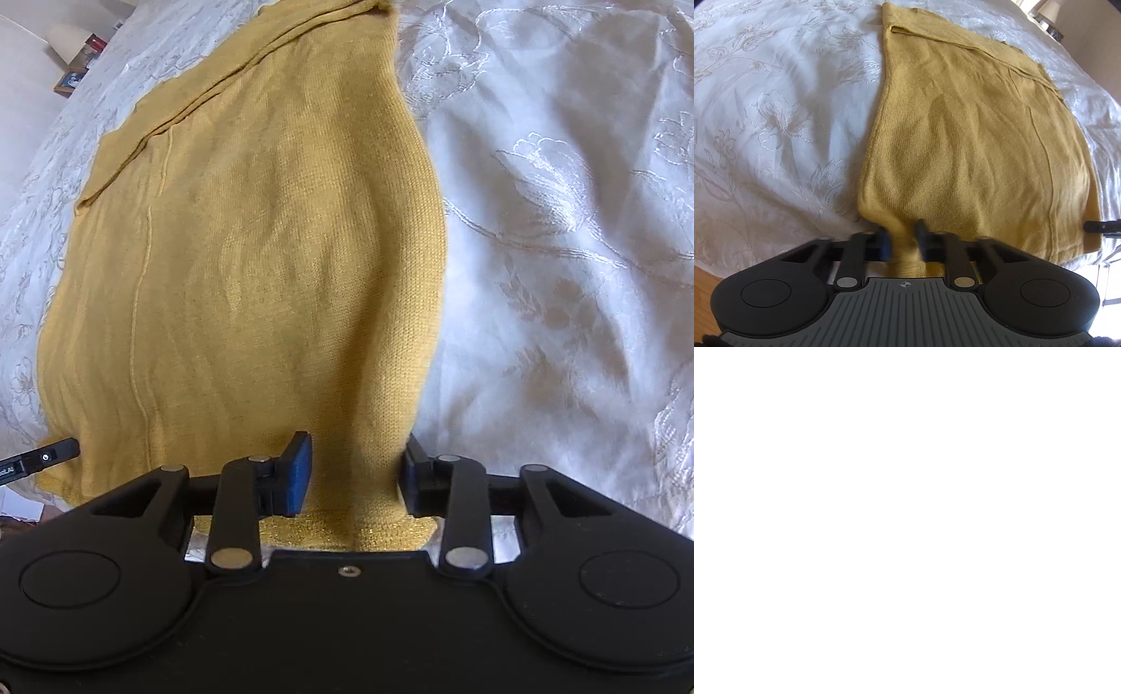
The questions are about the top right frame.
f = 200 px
how far apart the mustard-yellow knit garment located at <974, 149> and the white embroidered bedspread located at <773, 120>
Reply in plain English.
Answer: The distance of the mustard-yellow knit garment located at <974, 149> from the white embroidered bedspread located at <773, 120> is about 0.174 meters.
Which sits closer to the camera, point <835, 33> or point <806, 185>, in this frame? Reply in plain English.
Answer: Between point <835, 33> and point <806, 185>, the one closer to the camera is point <806, 185>.
Give me the depth of point <875, 119>. Reply in plain English.
Answer: Point <875, 119> appears at a camera distance of 0.149 meters.
Please tell me whether the mustard-yellow knit garment located at <974, 149> or the white embroidered bedspread located at <773, 120> is farther from the camera. Reply in plain English.
Answer: Measured from the camera, the farther of the mustard-yellow knit garment located at <974, 149> and the white embroidered bedspread located at <773, 120> is the mustard-yellow knit garment.
Depth of point <795, 104> from the viewer? Reply in plain English.
Answer: Looking through the camera, point <795, 104> is about 0.143 meters away.
How much farther from the camera is point <901, 16> than point <1012, 188>? Reply in plain English.
Answer: Point <901, 16> is more remote from the camera than point <1012, 188> by 0.093 meters.
Could you estimate how far point <774, 148> is from the camera? Reply in plain English.
Answer: Point <774, 148> sits 0.125 meters from the camera.
